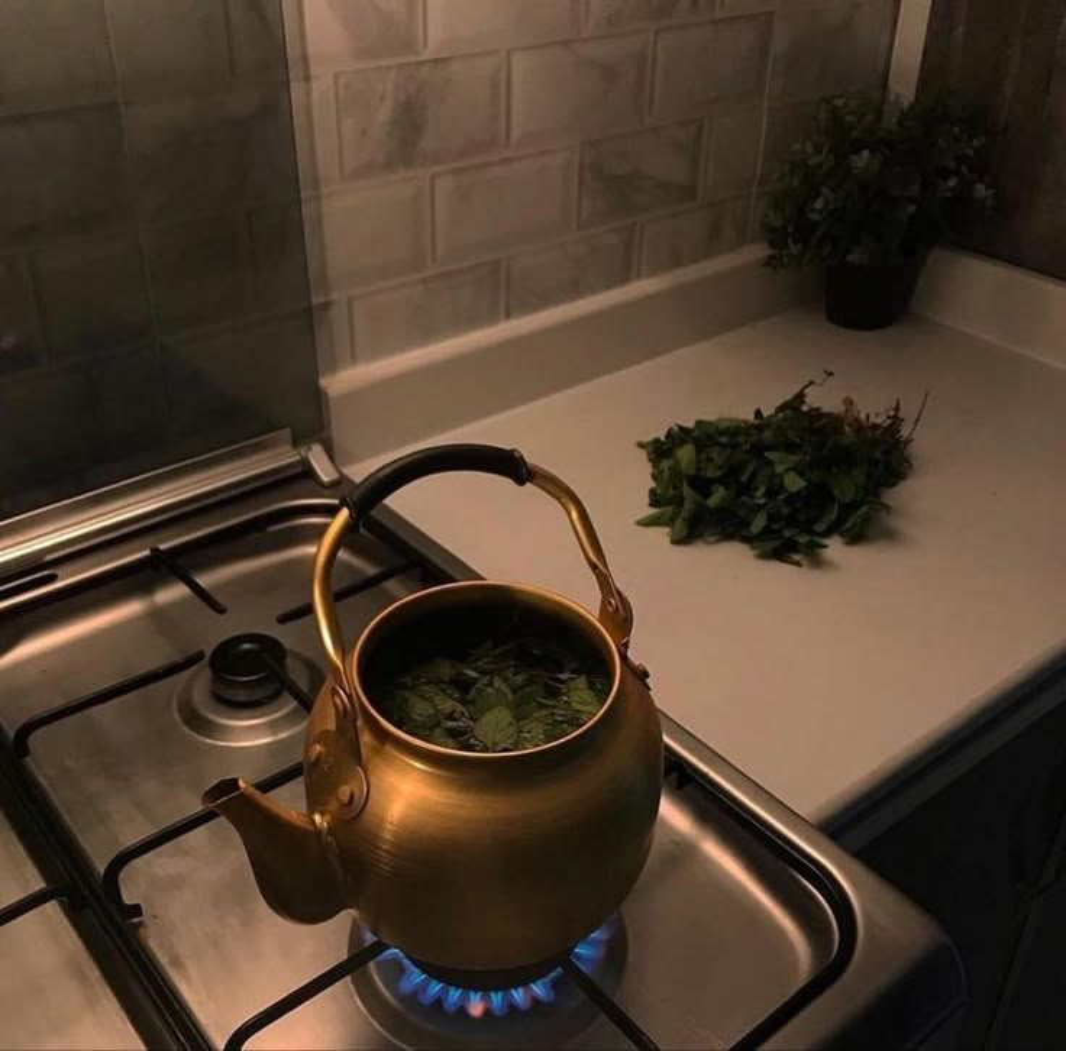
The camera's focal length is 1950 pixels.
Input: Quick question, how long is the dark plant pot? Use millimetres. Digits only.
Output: 87
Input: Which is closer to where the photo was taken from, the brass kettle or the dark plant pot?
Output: brass kettle
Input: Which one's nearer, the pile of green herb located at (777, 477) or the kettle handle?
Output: kettle handle
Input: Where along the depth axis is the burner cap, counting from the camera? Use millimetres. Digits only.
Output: 1192
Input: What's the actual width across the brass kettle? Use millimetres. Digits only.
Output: 217
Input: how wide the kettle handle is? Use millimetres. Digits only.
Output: 139
